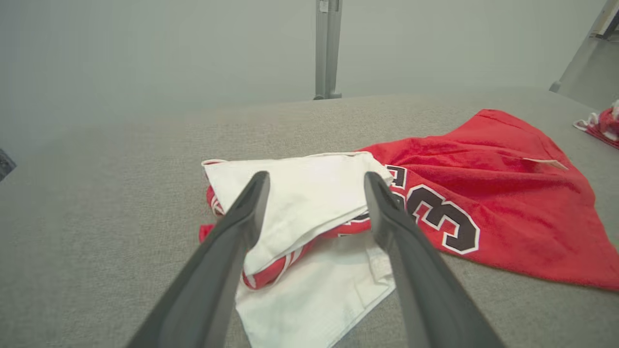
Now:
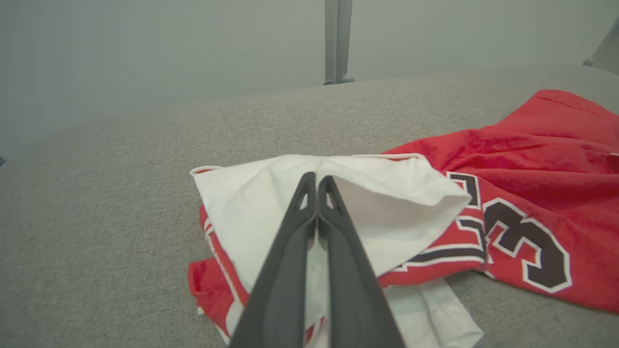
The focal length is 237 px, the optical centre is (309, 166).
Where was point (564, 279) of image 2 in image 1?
[473, 246]
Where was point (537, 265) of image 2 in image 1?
[455, 236]
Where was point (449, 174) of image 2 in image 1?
[386, 166]
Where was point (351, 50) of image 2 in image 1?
[339, 69]
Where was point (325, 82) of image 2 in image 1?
[315, 97]
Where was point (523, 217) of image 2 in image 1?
[443, 200]
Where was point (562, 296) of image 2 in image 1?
[470, 257]
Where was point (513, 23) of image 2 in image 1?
[484, 50]
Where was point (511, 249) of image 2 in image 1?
[436, 224]
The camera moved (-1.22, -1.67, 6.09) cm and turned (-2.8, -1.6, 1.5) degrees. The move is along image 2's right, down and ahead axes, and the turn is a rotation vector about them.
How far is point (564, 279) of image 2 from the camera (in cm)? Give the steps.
In image 1: (473, 246)
Lens distortion: too large to triangulate
Estimated depth ≈ 14.1 cm
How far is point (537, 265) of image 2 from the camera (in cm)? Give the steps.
In image 1: (455, 236)
Lens distortion: too large to triangulate
Estimated depth ≈ 15.0 cm
